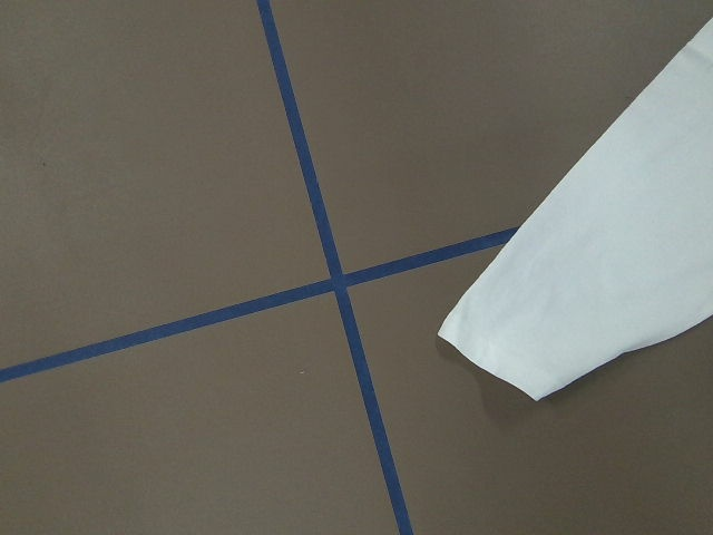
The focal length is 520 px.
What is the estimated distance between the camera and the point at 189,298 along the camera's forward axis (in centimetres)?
41.0

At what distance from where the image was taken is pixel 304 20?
0.424 metres

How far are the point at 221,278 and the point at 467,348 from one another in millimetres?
199

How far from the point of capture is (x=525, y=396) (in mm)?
392

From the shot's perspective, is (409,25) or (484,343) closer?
(484,343)

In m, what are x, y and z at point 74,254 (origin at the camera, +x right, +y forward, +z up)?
(-0.228, 0.418, 0.013)

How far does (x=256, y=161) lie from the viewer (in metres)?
0.416

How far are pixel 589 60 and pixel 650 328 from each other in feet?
0.699

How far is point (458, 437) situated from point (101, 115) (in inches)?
15.15

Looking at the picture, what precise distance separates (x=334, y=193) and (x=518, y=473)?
0.255 meters

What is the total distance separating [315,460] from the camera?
15.57 inches

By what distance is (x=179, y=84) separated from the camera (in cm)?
42.5

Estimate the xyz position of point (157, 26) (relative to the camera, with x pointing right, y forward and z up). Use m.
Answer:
(-0.166, 0.430, 0.203)

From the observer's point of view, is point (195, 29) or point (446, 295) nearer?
point (446, 295)

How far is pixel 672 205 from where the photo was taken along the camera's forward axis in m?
0.395

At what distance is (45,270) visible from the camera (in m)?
0.418

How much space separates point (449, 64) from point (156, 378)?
0.341m

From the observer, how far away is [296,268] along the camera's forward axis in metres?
0.408

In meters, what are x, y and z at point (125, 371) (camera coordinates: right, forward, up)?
(-0.182, 0.408, -0.080)

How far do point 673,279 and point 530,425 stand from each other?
0.154 meters
